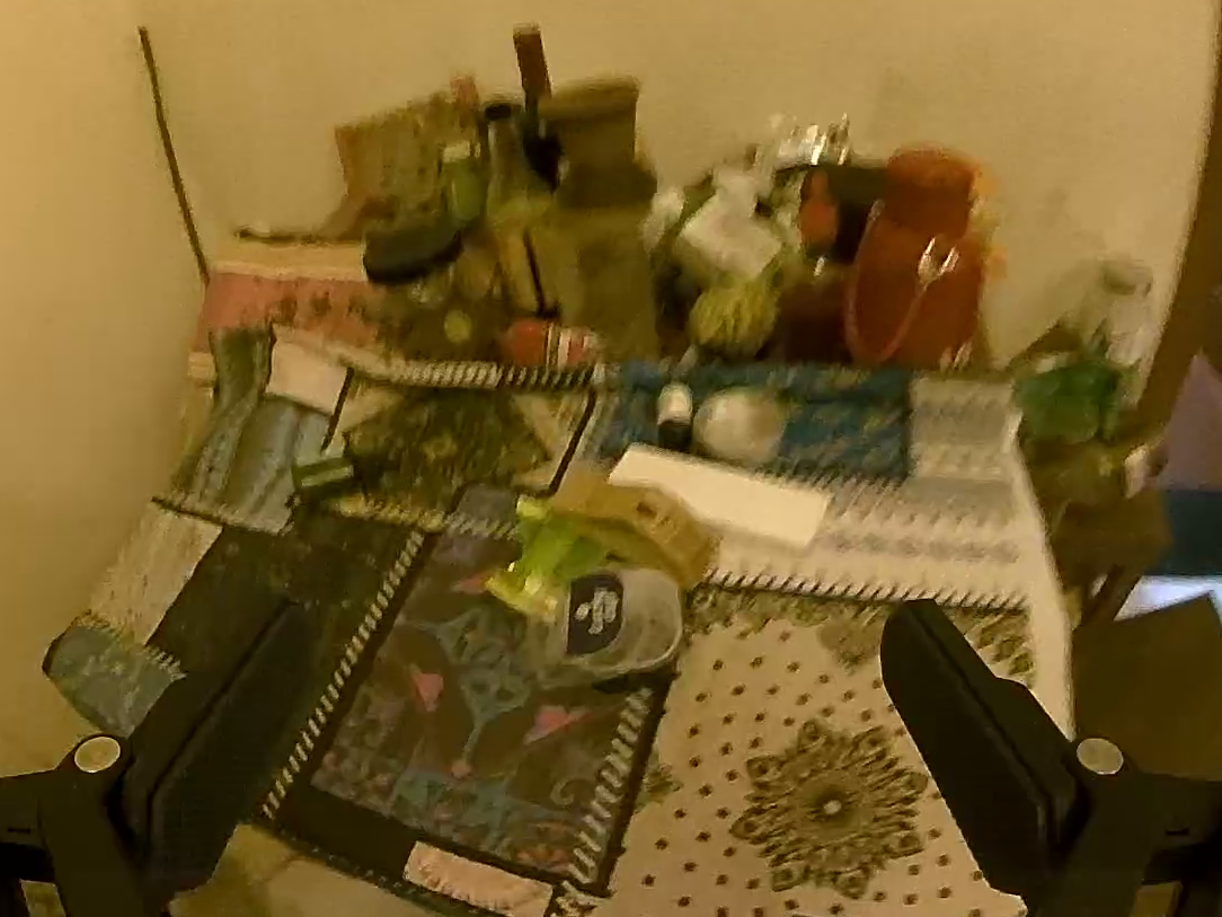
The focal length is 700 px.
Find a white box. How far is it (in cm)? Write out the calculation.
Location: (725, 499)
Endpoints: (610, 473), (823, 524)
Span in pixels = sqrt((823 - 610)**2 + (524 - 473)**2) = 219 px
Physical span ~ 15.6 cm
Distance = focal length * physical span / span in pixels = 700 * 15.6 / 219 = 49.9 cm
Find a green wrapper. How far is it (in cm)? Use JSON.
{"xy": [541, 560], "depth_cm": 44.8}
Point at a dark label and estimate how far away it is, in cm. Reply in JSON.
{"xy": [598, 616], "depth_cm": 37.6}
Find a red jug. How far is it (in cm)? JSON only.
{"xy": [917, 266], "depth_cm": 43.8}
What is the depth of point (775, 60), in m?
0.68
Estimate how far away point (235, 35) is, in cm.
82.7
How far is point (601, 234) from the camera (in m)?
0.56
